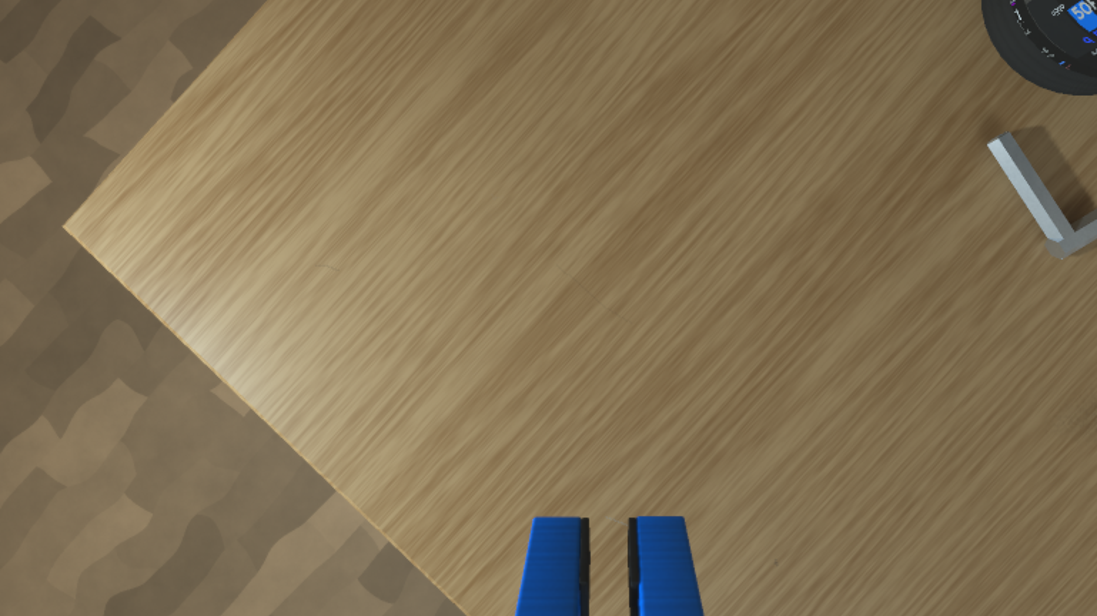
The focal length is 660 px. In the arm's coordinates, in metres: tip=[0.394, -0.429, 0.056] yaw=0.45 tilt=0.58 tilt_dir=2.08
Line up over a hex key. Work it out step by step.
Hex key: at (1044, 204)
Going straight down, the gripper lands at: (617, 456)
Offset right in the picture ≈ 0.134 m
Offset up in the picture ≈ 0.080 m
Picture right, in the arm's axes = (cos(yaw), sin(yaw)) = (cos(0.45), sin(0.45)) = (0.900, 0.435)
Picture up, in the arm's axes = (-sin(yaw), cos(yaw)) = (-0.435, 0.900)
Move = offset right × picture right + offset up × picture up = 0.134 × (0.900, 0.435) + 0.080 × (-0.435, 0.900) = (0.086, 0.130) m
Target = tip + move = (0.394, -0.429) + (0.086, 0.130) = (0.480, -0.299) m
Length of the move = √(0.086² + 0.130²) = 0.156 m
Already lined up (within 0.02 m)? 0.156 ≥ 0.02, so no
